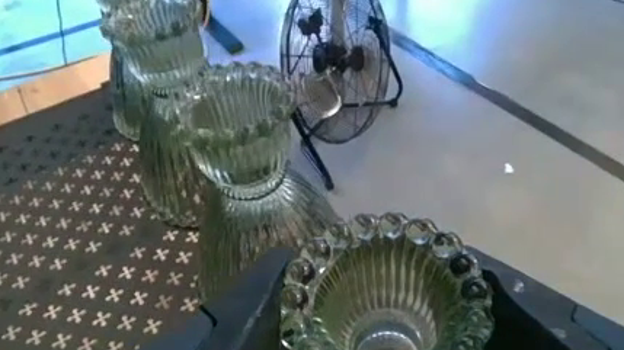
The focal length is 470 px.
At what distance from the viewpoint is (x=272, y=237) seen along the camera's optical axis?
16.5 centimetres

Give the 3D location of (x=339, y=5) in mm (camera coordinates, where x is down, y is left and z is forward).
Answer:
(-577, -96, 1621)

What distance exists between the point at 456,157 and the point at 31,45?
2.154 metres

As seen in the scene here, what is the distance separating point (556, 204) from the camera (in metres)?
1.413

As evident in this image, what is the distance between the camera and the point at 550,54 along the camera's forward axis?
2040 millimetres

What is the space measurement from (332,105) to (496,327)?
1625mm

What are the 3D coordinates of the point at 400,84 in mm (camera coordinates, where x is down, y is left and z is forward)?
(-365, -363, 1926)

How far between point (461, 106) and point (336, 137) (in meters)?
0.512

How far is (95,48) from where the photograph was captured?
2.369 metres

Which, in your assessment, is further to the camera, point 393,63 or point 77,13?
point 77,13

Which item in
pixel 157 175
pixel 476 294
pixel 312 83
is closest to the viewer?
pixel 476 294

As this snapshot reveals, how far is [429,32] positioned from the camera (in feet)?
7.468

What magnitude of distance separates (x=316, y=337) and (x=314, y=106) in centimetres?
163.2

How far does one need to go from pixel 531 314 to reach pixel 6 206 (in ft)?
1.564

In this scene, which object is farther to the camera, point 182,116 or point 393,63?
point 393,63

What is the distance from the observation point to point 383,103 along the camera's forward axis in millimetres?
1845

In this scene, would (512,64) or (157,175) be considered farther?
(512,64)

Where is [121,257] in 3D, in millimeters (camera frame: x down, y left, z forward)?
(66, 151, 384)

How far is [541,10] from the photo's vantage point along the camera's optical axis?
231.9cm

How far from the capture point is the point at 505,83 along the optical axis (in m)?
1.910

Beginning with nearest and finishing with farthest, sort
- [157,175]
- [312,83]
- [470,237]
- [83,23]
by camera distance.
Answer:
1. [157,175]
2. [470,237]
3. [312,83]
4. [83,23]

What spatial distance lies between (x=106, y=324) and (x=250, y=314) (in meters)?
0.316

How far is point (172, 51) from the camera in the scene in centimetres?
18.8
